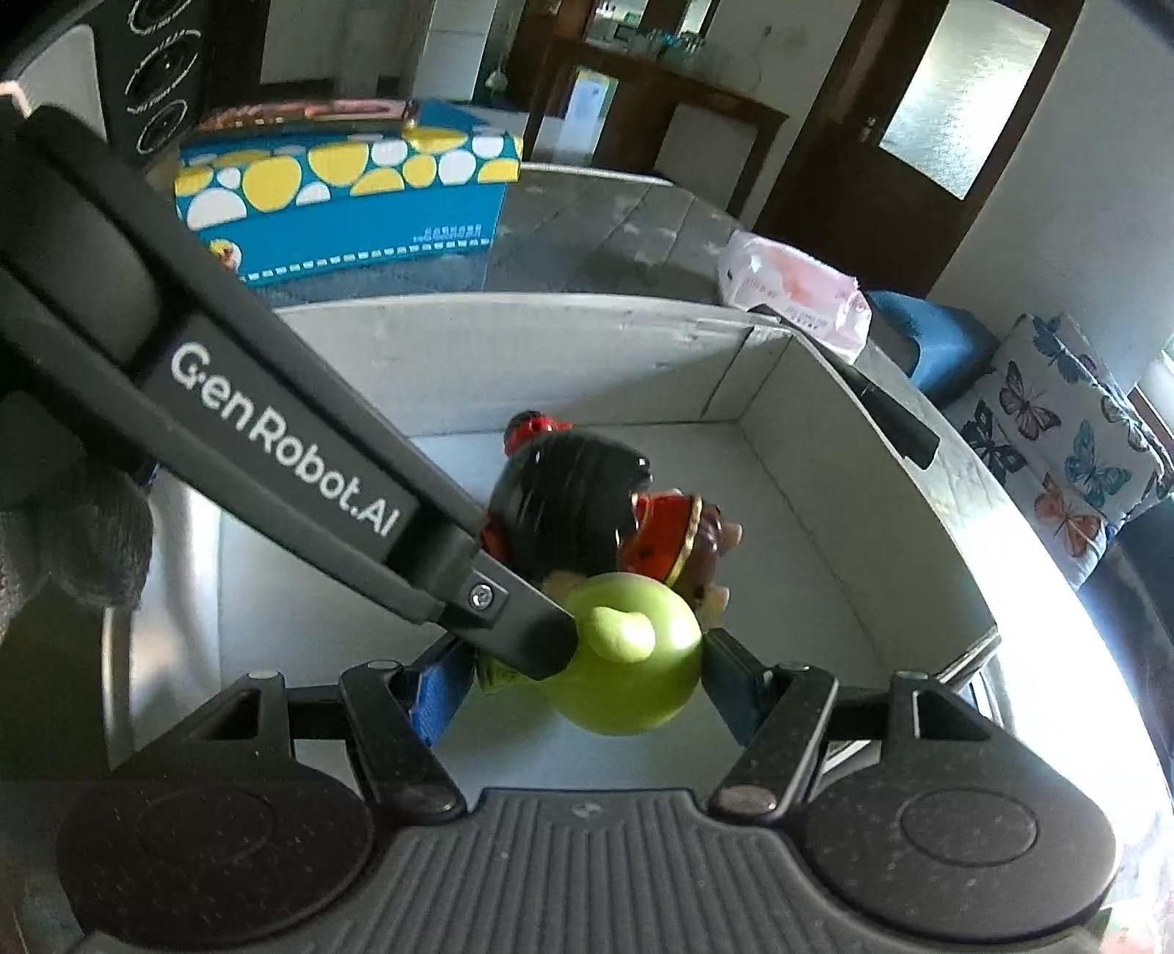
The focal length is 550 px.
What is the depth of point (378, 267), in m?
0.322
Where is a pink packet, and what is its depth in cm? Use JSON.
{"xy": [793, 287], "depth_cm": 36.7}
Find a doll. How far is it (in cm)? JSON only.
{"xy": [580, 507], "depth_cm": 17.2}
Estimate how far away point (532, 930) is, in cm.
3.8
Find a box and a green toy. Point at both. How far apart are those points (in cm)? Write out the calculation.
Box: at (514, 360), depth ≈ 22.2 cm
Green toy: at (639, 679), depth ≈ 12.1 cm
Difference in the image plane ≈ 11.0 cm
Depth difference = 22.2 − 12.1 = 10.1 cm
Distance = √(difference in the image plane² + depth difference²) = √(11.0² + 10.1²) = 14.9 cm
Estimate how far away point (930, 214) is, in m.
1.546
